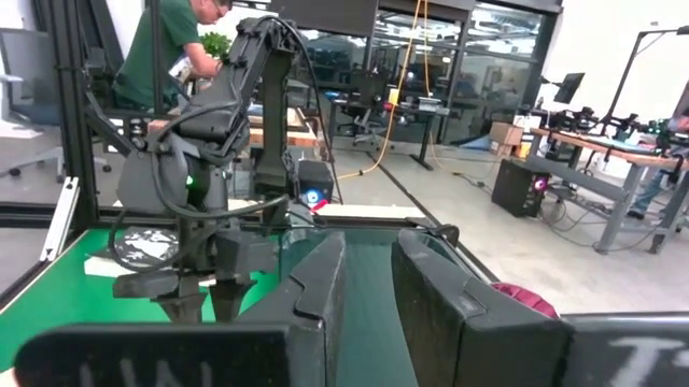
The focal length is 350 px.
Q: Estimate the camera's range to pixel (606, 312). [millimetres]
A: Around 2158 mm
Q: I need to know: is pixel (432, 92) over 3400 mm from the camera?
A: Yes
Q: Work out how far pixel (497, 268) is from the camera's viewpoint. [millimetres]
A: Around 2517 mm
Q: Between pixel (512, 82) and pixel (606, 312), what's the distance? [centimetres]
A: Around 428.3 cm
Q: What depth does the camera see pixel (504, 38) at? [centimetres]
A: Around 531.4 cm
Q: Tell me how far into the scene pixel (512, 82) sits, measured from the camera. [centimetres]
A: Around 547.7 cm
